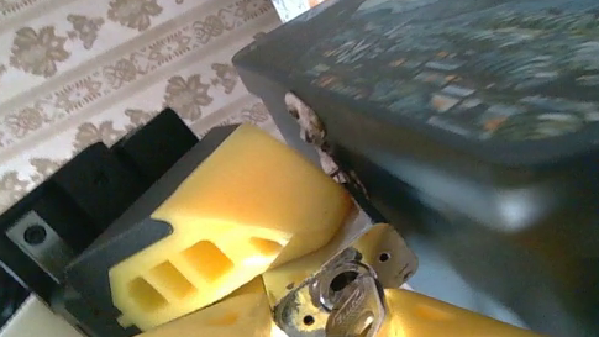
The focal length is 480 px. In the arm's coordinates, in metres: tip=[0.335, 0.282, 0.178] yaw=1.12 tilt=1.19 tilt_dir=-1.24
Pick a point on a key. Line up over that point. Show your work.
Key: pixel (352, 307)
Spot straight below the gripper: (324, 312)
Error right in the image ≈ 0.002 m
Error up in the image ≈ 0.005 m
Image right, in the arm's axes = (cos(yaw), sin(yaw)) = (cos(1.12), sin(1.12)) = (0.436, 0.900)
Image up, in the arm's axes = (-sin(yaw), cos(yaw)) = (-0.900, 0.436)
Move = error right * image right + error up * image up = 0.002 * (0.436, 0.900) + 0.005 * (-0.900, 0.436) = (-0.004, 0.004) m
New position = tip + move = (0.335, 0.282) + (-0.004, 0.004) = (0.331, 0.286) m
Length of the move = sqrt((-0.004)^2 + 0.004^2) = 0.006 m
Already lined up (within 0.02 m)? 0.006 < 0.02, so yes
